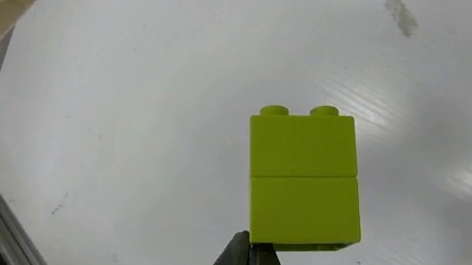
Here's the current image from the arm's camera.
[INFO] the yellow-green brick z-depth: 13 centimetres.
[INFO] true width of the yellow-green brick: 3 centimetres.
